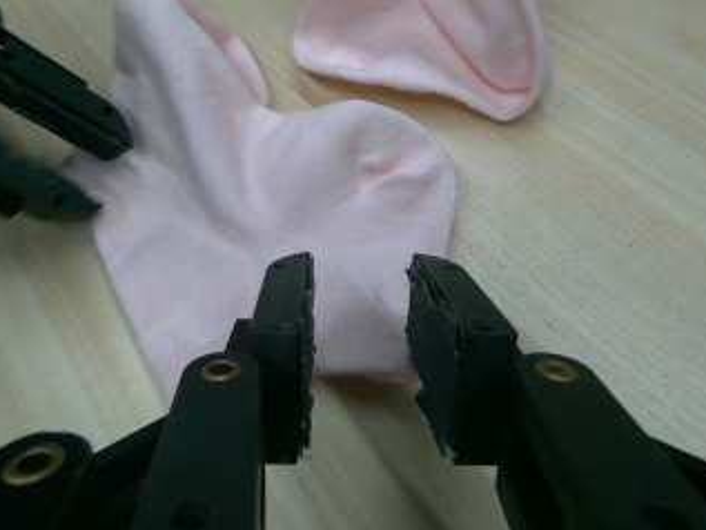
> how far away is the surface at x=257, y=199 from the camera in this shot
Along the camera's viewing axis, the surface at x=257, y=199 is 12.6 centimeters out.
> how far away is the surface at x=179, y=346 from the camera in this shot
Along the camera's viewing axis, the surface at x=179, y=346 is 11.4 centimeters out.
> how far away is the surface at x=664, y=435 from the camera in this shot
Along the camera's viewing axis, the surface at x=664, y=435 is 11.0 centimeters out.
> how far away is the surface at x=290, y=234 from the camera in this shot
Along the camera's viewing axis, the surface at x=290, y=234 is 12.4 centimeters out.
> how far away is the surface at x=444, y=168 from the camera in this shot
Along the camera's viewing axis, the surface at x=444, y=168 is 12.8 centimeters out.
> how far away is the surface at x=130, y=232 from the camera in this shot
Along the camera's viewing axis, the surface at x=130, y=232 is 14.1 centimeters out.
